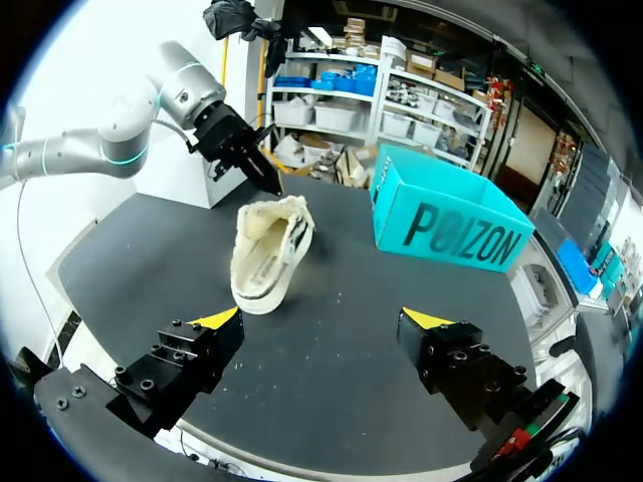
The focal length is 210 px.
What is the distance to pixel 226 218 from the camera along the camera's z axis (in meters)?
0.459

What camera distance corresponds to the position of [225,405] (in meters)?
0.178

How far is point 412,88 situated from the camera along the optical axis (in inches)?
66.06

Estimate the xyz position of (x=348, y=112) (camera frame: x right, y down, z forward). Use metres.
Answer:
(0.255, -1.275, 1.869)

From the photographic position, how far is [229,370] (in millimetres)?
217

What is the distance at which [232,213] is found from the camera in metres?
0.477

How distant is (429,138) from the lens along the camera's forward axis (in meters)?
1.795

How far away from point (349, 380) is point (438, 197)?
0.327 m

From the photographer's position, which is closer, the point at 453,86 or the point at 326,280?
the point at 326,280

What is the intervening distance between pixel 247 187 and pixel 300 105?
1816 mm

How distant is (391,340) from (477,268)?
32.1 centimetres

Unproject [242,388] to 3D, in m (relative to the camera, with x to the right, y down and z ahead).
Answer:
(-0.099, 0.185, 0.202)

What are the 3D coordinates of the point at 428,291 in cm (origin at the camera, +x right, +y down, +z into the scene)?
(19.9, 9.9, 35.7)

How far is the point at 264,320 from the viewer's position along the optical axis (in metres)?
0.283

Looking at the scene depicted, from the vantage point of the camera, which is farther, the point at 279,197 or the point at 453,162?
the point at 453,162

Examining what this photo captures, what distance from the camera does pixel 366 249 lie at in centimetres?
43.1

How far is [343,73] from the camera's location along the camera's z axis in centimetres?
184.1

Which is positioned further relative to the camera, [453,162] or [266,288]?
[453,162]

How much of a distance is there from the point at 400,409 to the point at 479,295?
30.1 cm

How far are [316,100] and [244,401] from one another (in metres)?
2.507

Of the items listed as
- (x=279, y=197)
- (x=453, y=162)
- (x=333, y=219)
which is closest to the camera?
(x=333, y=219)

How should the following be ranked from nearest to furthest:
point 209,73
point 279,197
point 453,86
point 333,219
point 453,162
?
1. point 209,73
2. point 333,219
3. point 279,197
4. point 453,86
5. point 453,162

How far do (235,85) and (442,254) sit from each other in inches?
93.24
